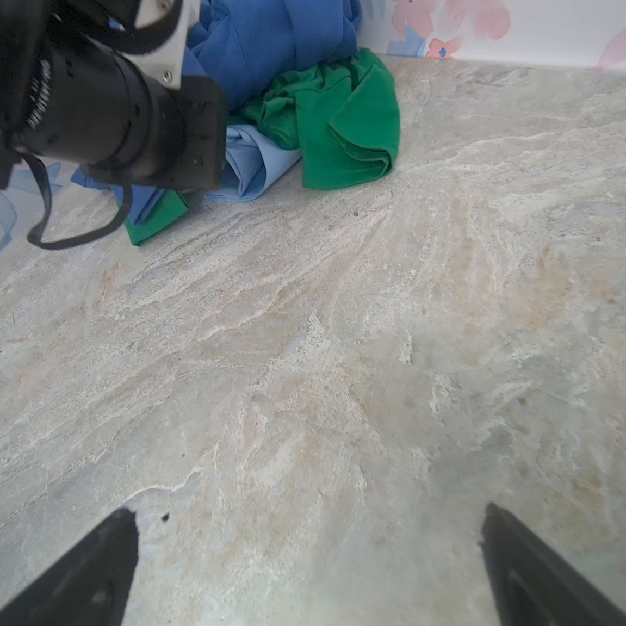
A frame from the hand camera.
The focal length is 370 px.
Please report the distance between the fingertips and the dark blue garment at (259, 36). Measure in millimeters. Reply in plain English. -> Straight-line range from the fingertips to the dark blue garment at (259, 36): 404 millimeters.
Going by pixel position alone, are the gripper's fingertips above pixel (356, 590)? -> Yes.
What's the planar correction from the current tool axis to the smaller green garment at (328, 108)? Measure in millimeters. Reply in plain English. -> The sideways and vertical offset from the gripper's axis to the smaller green garment at (328, 108) is 20 millimeters right and 98 millimeters up.
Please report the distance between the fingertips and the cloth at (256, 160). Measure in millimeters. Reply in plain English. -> Straight-line range from the fingertips to the cloth at (256, 160): 330 millimeters.
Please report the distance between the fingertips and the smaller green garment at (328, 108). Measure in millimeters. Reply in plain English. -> Straight-line range from the fingertips to the smaller green garment at (328, 108): 335 millimeters.
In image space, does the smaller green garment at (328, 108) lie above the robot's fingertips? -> Yes.
